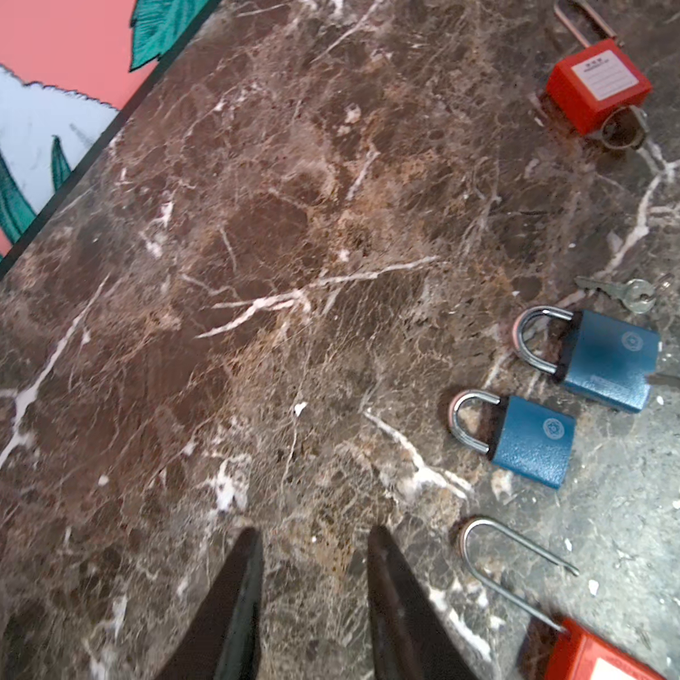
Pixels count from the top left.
Query: Along the gripper's pointing direction, how far is the fingertip plane from the blue padlock seen at (528,449)?
(A) 0.82 m
(B) 0.40 m
(C) 0.19 m
(D) 0.09 m
Result: (D) 0.09 m
Query: Tell me the sideways offset of the blue padlock seen at (528,449) relative to the end effector.
(A) right 0.12 m
(B) left 0.12 m
Result: (A) right 0.12 m
Query: How far do the fingertips need to slide left or right to match up with the small key?
(A) right 0.19 m
(B) left 0.19 m
Result: (A) right 0.19 m
Query: In image terms, is the red padlock seen at (600,88) left of the end effector?
(A) No
(B) Yes
Result: (A) No
Query: What is the remaining forward travel for the fingers to reach the small key?
(A) 0.05 m
(B) 0.15 m
(C) 0.08 m
Result: (B) 0.15 m
Query: vertical offset, wrist-cam image, gripper line to the red padlock seen at (600,88)
(A) down 0.11 m
(B) up 0.11 m
Result: (B) up 0.11 m
